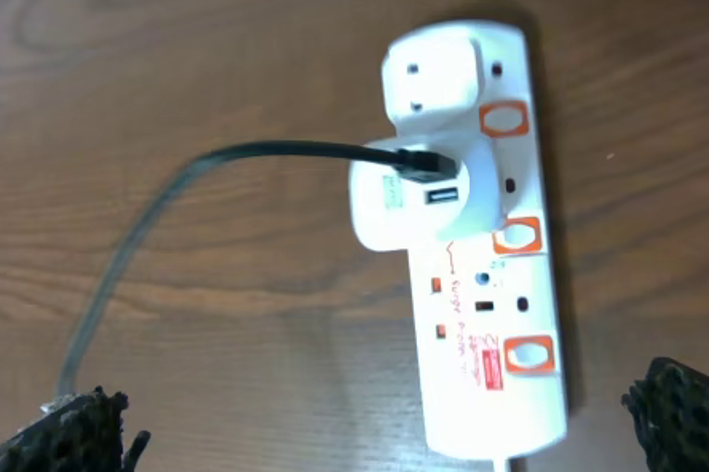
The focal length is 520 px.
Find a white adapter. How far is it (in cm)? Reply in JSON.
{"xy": [468, 220], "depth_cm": 21.4}
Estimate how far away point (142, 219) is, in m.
0.371
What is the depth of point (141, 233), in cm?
37.2
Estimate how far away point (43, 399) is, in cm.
42.1
